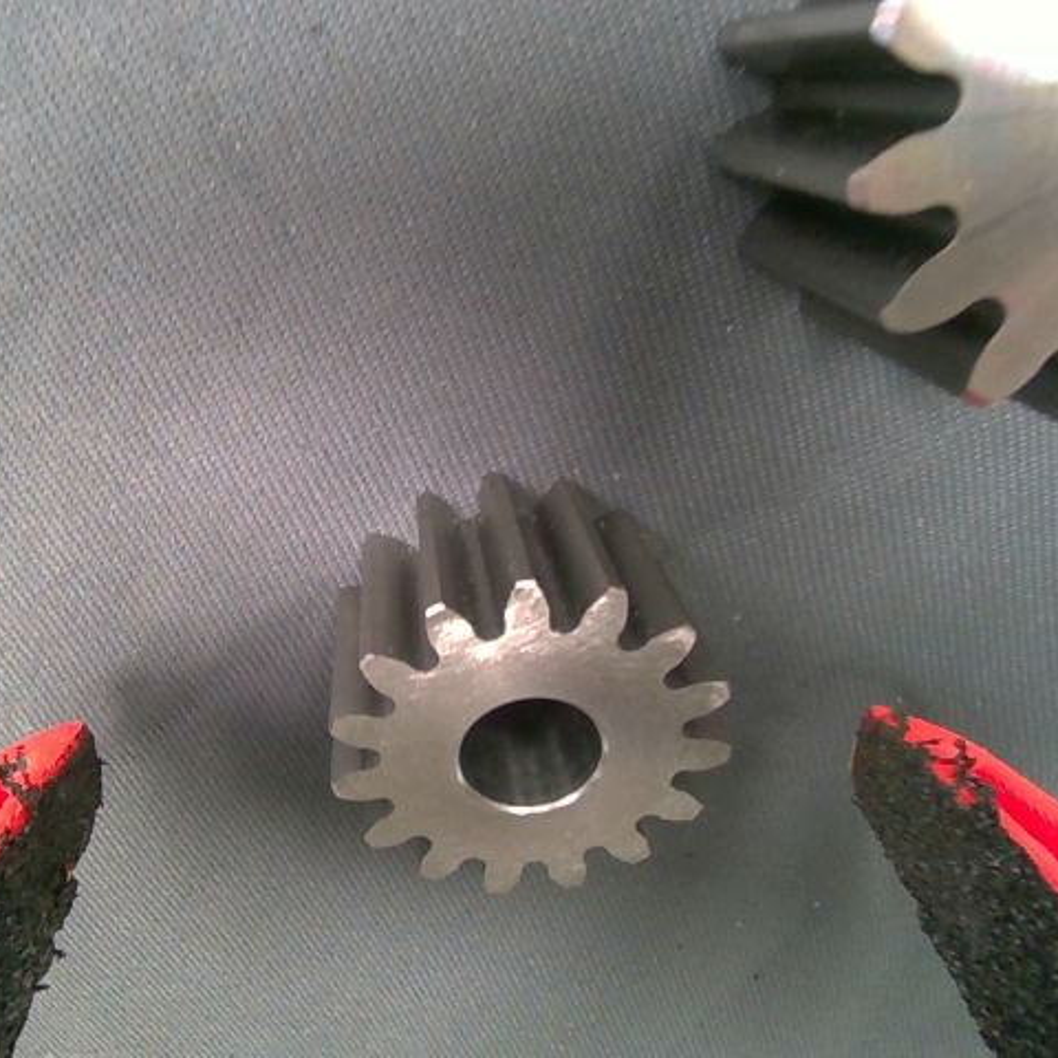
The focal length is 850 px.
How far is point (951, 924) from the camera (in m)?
0.08
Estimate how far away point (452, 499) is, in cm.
10.1
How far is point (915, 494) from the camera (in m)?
0.10
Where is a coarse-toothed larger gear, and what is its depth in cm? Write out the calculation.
Position in the image: (532, 754)
Edge pixels: (333, 683), (724, 683)
Size in the image = 724 − 333 = 391 px
Actual size ≈ 4.0 cm
Distance from the camera = focal length × actual size ÷ size in the image = 850 × 4.0 ÷ 391 = 8.7 cm
